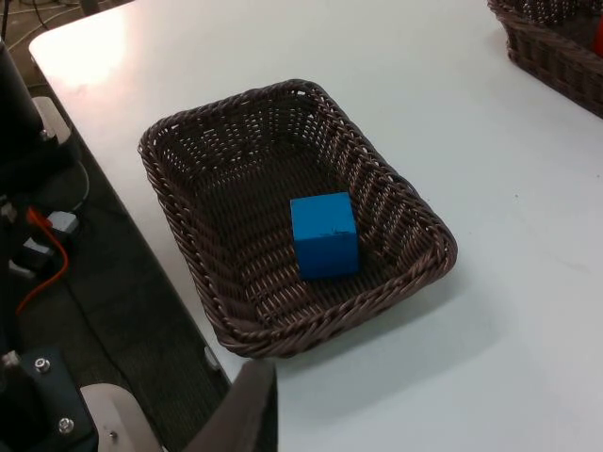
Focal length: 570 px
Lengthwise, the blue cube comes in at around 69 mm.
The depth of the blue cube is 449 mm.
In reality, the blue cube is 49 mm wide.
